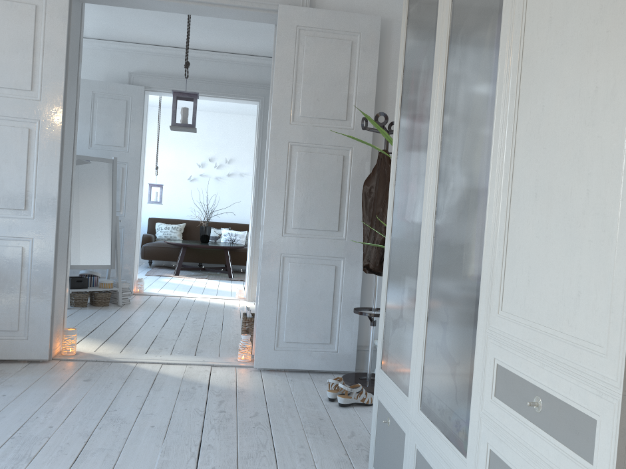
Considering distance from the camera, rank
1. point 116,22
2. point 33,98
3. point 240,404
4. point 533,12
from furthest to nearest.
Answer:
point 116,22
point 33,98
point 240,404
point 533,12

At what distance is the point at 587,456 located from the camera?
0.96 metres

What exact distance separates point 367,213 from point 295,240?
534 mm

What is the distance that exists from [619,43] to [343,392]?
2.78 meters

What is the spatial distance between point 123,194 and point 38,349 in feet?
10.5

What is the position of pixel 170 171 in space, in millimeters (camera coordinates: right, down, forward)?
(-2560, -1142, 10588)

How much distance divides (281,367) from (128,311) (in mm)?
2371

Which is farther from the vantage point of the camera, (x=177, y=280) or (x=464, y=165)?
(x=177, y=280)

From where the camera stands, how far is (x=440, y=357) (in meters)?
3.62

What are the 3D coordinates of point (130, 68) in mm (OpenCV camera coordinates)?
(-2055, -1864, 6618)

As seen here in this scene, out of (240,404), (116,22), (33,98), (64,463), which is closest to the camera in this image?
(64,463)

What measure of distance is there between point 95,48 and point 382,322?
560cm

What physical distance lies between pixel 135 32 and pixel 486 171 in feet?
13.7

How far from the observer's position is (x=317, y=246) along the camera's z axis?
382 cm

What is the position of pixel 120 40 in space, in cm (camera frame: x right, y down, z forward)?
(-211, -213, 647)

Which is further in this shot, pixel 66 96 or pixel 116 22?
pixel 116 22

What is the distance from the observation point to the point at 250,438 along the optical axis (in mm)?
2645

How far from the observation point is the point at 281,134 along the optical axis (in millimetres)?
3761

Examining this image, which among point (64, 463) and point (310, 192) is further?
point (310, 192)

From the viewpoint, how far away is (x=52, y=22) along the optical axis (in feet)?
11.7

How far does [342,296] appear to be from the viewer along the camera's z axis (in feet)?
12.6

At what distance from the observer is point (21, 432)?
8.27 feet

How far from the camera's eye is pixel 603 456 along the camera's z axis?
916 mm
